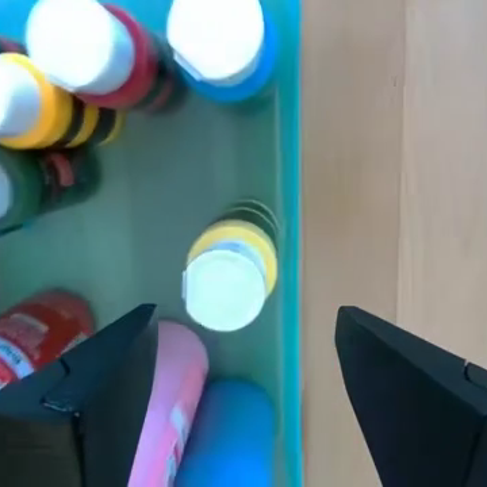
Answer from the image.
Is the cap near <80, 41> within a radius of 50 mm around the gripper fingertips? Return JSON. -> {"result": false}
